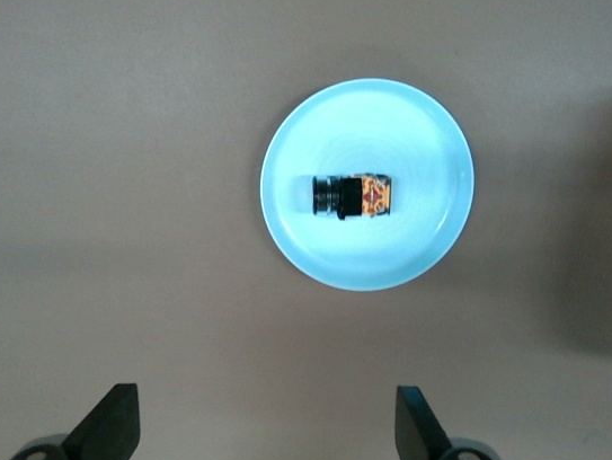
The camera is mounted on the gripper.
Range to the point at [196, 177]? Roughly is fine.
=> ~40 centimetres
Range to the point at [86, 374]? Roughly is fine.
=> ~45 centimetres
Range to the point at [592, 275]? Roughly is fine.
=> ~42 centimetres
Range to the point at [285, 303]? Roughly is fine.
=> ~43 centimetres
